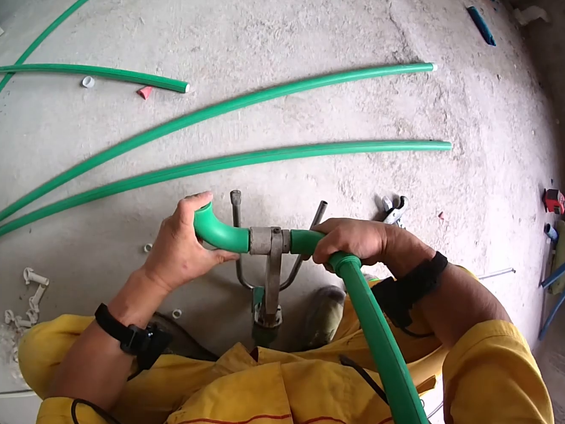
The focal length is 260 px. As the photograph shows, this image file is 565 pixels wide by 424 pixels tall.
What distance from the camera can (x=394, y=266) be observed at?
317 mm

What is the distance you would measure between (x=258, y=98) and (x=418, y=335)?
21.42 inches

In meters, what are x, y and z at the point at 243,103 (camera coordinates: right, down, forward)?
(-0.083, -0.242, 0.540)

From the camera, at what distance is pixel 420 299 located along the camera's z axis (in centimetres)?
28.6

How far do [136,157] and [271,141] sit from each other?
0.995 ft

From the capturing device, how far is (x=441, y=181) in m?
0.633

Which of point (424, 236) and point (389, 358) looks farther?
point (424, 236)

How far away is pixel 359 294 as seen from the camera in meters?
0.261

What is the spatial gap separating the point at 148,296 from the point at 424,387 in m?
0.427

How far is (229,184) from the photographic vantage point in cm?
55.1

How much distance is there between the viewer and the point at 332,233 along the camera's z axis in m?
0.318

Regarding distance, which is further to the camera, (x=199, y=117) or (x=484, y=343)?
(x=199, y=117)

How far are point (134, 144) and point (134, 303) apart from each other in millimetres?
392

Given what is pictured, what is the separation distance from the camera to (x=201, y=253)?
32.3 centimetres

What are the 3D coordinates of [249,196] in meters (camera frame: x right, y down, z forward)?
(-0.071, -0.033, 0.560)

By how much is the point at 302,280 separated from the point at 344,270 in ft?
0.992

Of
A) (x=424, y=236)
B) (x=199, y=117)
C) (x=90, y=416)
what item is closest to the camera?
(x=90, y=416)

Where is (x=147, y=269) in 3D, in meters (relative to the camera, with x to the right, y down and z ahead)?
(-0.173, 0.072, 0.297)

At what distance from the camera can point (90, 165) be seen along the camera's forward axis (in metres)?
0.493

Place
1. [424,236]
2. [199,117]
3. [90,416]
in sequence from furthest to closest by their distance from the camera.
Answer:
[424,236] > [199,117] > [90,416]

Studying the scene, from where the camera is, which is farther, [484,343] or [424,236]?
[424,236]

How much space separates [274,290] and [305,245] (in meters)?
0.080

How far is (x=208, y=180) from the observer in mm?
544
